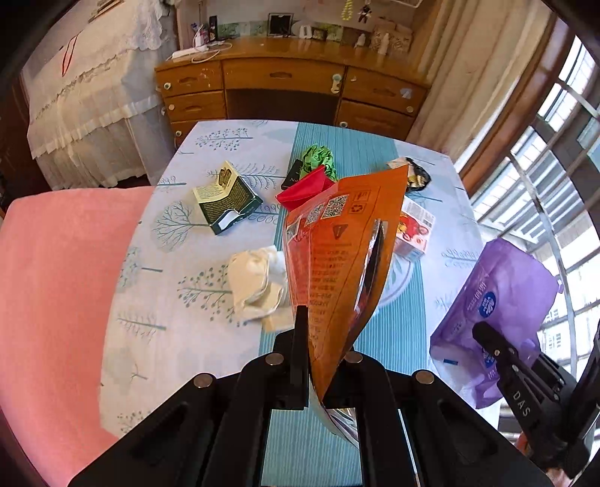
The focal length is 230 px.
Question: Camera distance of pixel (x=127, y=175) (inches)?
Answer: I'd say 42.5 inches.

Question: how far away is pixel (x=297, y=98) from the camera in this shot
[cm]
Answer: Pixel (x=297, y=98) sits about 82.6 centimetres away.

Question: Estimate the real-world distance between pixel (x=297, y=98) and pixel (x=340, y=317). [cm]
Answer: 103.1 centimetres

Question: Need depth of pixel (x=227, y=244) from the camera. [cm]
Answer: 32.9 centimetres from the camera.

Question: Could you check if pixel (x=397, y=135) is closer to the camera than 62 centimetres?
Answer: nope

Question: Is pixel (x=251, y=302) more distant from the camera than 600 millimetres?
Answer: nope

